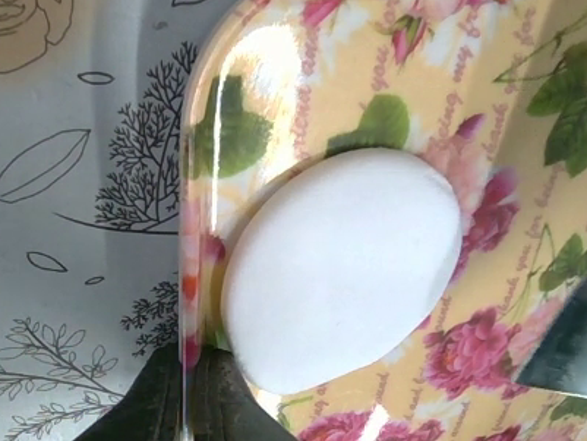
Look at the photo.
the white round dumpling wrapper span across ... 6.2 cm
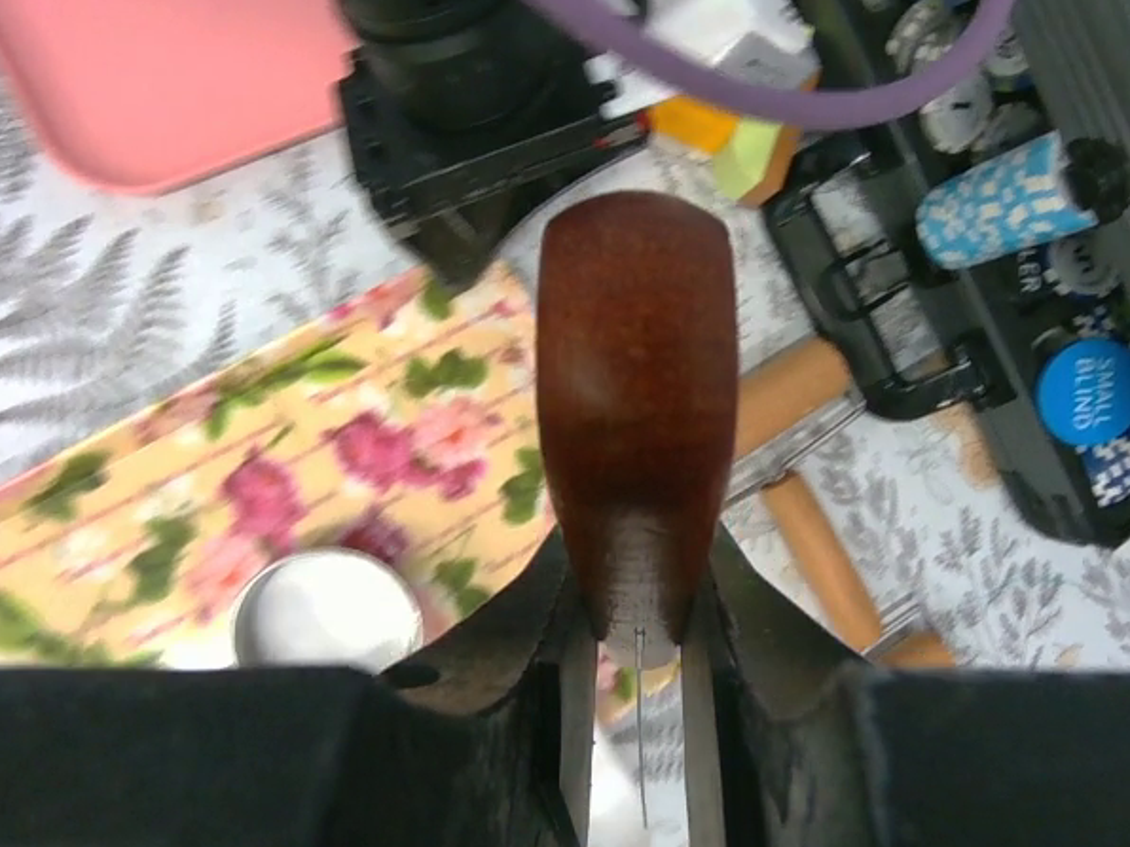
the dark wooden handle at x=634, y=294 span across ... 1.5 cm
